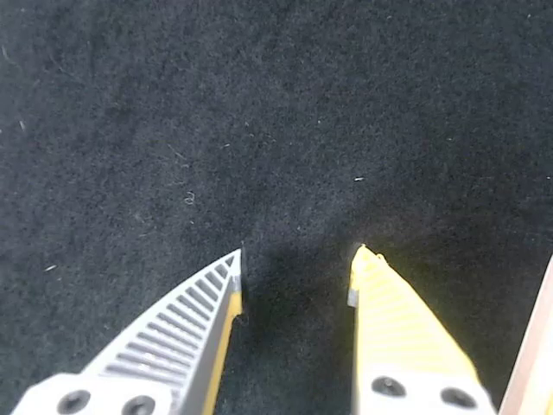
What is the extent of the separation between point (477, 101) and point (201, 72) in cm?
11.1

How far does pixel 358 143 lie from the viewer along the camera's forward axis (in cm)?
15.5

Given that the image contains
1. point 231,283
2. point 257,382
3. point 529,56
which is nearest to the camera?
point 231,283

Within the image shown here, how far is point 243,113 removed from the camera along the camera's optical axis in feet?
0.504

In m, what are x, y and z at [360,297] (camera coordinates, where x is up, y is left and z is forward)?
(-0.026, -0.026, 0.107)

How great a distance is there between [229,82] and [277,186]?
0.148 ft

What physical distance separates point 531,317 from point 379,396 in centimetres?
11.2

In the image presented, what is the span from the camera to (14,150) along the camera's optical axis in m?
0.147

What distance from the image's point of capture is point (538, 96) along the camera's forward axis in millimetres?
161

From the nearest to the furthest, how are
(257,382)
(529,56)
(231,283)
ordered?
(231,283) → (257,382) → (529,56)

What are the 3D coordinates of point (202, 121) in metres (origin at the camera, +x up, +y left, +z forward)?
(0.031, 0.025, 0.152)

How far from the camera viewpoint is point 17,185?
14.6cm

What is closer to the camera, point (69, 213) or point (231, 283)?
point (231, 283)

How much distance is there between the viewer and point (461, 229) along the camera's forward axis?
0.153 metres

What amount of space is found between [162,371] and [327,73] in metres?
0.124

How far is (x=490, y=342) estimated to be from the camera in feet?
0.489

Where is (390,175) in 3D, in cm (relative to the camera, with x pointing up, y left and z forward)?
(1.0, -4.8, 15.4)

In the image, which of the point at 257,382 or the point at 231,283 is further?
the point at 257,382

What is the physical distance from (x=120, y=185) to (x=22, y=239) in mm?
40

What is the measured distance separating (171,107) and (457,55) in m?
0.117

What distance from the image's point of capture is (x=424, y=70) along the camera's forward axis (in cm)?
16.0

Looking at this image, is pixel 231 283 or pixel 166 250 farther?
pixel 166 250

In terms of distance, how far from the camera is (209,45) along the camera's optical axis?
0.510 ft
